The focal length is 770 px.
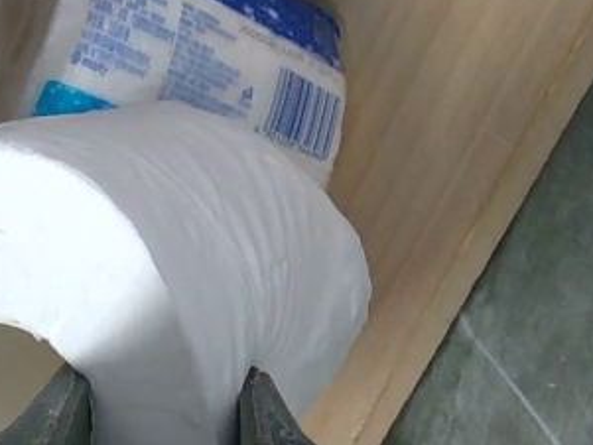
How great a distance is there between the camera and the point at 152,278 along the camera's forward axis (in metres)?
0.119

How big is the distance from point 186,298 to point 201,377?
1.3cm

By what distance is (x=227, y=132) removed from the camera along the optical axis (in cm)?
18.0

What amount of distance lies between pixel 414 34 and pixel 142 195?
6.56 inches

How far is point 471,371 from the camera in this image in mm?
301

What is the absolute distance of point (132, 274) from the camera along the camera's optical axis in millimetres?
119

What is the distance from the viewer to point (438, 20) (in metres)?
0.264

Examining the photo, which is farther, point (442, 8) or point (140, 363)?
point (442, 8)

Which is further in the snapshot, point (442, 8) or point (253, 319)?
point (442, 8)

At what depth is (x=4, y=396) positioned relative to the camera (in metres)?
0.157

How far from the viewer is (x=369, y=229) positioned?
0.868ft

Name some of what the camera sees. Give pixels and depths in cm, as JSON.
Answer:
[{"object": "blue-printed wrapper", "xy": [168, 14], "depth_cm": 21.7}, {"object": "plain white cylindrical paper roll", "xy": [69, 290], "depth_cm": 12.2}]

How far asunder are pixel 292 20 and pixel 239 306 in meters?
0.143

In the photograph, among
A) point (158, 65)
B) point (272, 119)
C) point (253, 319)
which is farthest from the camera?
point (272, 119)

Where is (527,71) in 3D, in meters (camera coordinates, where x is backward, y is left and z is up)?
(-0.235, -0.065, 0.043)

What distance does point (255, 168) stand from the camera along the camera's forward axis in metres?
0.174

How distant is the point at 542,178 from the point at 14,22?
19.4 cm

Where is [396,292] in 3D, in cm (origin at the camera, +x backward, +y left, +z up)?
(-25.1, -3.1, -2.3)
